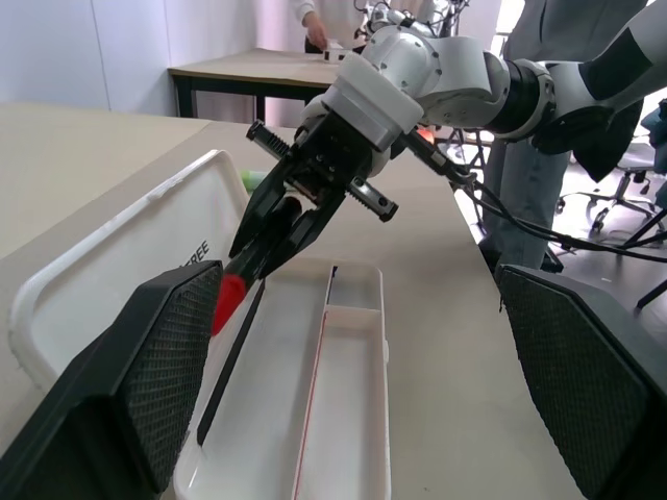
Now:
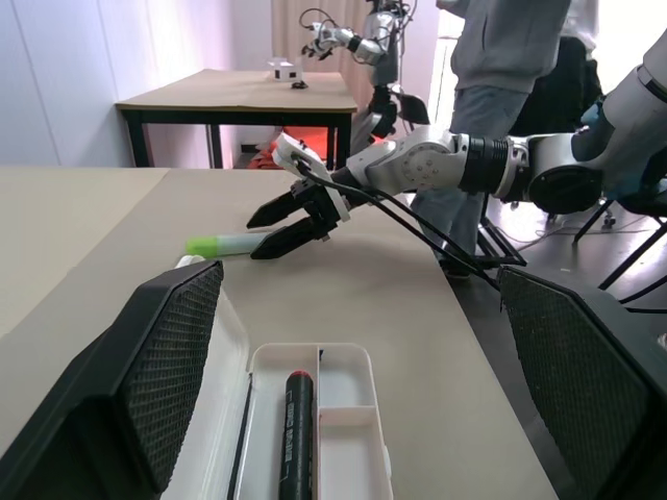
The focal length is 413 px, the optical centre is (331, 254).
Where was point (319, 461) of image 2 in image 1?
[319, 349]
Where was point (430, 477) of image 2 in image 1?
[428, 379]
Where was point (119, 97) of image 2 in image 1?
[172, 63]
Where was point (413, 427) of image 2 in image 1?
[417, 338]
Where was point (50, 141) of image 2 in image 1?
[105, 94]
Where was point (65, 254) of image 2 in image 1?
[106, 177]
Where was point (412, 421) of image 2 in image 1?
[417, 333]
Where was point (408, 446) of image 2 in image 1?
[409, 352]
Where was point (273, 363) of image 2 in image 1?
[287, 273]
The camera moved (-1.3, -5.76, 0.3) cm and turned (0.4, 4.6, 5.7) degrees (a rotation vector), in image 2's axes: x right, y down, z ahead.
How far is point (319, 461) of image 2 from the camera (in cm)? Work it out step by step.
In image 1: (319, 349)
Lens distortion: small
Corrected for the turn = (319, 349) rotated by (-0.4, -4.6, -5.7) degrees = (295, 355)
Shift in y = 355 - 461 = -106 px
Pixels from centre = 355 - 254 = 101 px
Depth = (focal length * move down - pixels from centre * move ahead) / shift = (413 * (-5.76) - 101 * 0.3) / (-106) = (-2378.88 - 30.3) / (-106) = -2409.18 / (-106) = 22.7 cm
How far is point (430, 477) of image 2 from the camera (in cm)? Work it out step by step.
In image 1: (428, 379)
Lens distortion: small
Corrected for the turn = (428, 379) rotated by (-0.4, -4.6, -5.7) degrees = (406, 372)
Shift in y = 372 - 477 = -105 px
Pixels from centre = 372 - 254 = 118 px
Depth = (focal length * move down - pixels from centre * move ahead) / shift = (413 * (-5.76) - 118 * 0.3) / (-105) = (-2378.88 - 35.4) / (-105) = -2414.28 / (-105) = 23.0 cm
